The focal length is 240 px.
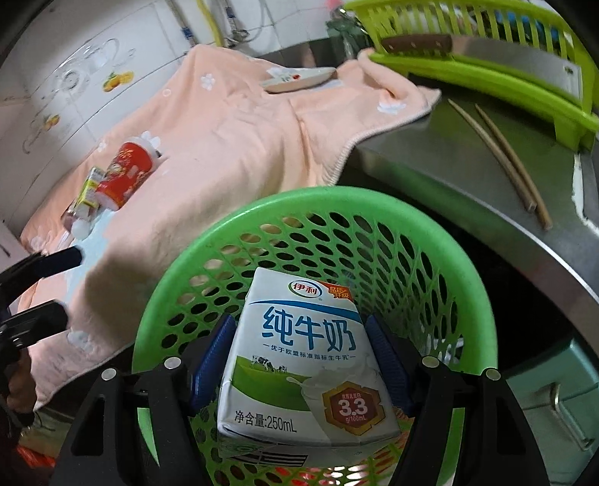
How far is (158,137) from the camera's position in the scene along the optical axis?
0.515 meters

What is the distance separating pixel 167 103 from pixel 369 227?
0.627 metres

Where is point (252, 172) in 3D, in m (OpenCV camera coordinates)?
(-0.048, -0.074, 0.233)

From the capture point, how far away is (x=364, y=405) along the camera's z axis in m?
0.069

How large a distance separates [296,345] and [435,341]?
0.132 meters

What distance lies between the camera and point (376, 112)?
22.0 centimetres

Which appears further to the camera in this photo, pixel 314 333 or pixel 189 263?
pixel 189 263

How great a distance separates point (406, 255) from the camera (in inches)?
7.07

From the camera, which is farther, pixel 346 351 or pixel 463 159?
pixel 463 159

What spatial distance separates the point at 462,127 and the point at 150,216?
0.347 metres

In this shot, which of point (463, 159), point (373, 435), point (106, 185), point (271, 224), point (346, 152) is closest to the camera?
point (373, 435)

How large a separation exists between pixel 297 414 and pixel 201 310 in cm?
19.4

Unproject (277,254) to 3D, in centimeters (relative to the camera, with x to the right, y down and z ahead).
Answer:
(-2.4, 1.3, 25.8)

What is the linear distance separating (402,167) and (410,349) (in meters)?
0.138

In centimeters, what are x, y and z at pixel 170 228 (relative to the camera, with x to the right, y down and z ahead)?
(-13.2, -1.6, 21.7)

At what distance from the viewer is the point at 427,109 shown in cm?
20.4

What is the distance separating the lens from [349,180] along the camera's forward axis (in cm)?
23.2

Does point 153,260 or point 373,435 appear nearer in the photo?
point 373,435

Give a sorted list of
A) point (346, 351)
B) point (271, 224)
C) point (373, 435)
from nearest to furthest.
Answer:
point (373, 435), point (346, 351), point (271, 224)

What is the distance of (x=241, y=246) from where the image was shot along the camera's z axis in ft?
0.772

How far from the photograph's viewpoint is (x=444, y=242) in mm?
137

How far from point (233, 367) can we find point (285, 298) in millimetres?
49

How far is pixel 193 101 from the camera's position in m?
0.486
